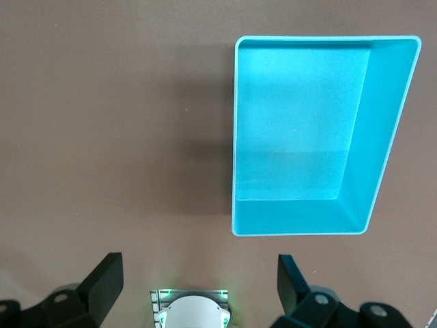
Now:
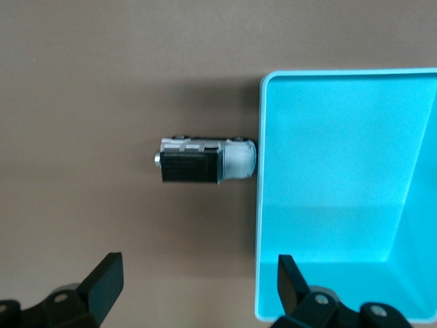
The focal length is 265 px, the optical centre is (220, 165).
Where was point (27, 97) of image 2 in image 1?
[50, 56]
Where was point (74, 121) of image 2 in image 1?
[87, 78]
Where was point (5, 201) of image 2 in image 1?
[26, 147]
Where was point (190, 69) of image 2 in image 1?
[182, 36]
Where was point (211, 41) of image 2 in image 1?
[199, 14]
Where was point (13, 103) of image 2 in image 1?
[37, 61]
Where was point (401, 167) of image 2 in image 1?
[345, 119]
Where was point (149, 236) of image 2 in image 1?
[147, 177]
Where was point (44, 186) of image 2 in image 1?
[60, 133]
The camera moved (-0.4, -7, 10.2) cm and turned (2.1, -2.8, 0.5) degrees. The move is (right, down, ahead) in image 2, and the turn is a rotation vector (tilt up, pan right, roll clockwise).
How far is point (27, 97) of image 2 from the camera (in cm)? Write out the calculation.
In image 1: (50, 56)
Lens distortion: small
With the camera's turn undone = (50, 56) rotated by (-2.1, 2.8, -0.5) degrees = (69, 72)
Shift in x = 69 − 27 = 42 px
Pixels from centre = 69 − 220 = -151 px
Depth = (focal length × move right − pixels from centre × move ahead) ÷ shift = (265 × (-0.4) − (-151) × 10.2) ÷ 42 = (-106 − (-1540.2)) ÷ 42 = 1434.2 ÷ 42 = 34.1 cm
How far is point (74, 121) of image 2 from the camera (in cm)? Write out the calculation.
In image 1: (87, 78)
Lens distortion: small
With the camera's turn undone = (87, 78) rotated by (-2.1, 2.8, -0.5) degrees = (104, 92)
Shift in x = 104 − 74 = 30 px
Pixels from centre = 104 − 220 = -116 px
Depth = (focal length × move right − pixels from centre × move ahead) ÷ shift = (265 × (-0.4) − (-116) × 10.2) ÷ 30 = (-106 − (-1183.2)) ÷ 30 = 1077.2 ÷ 30 = 35.9 cm
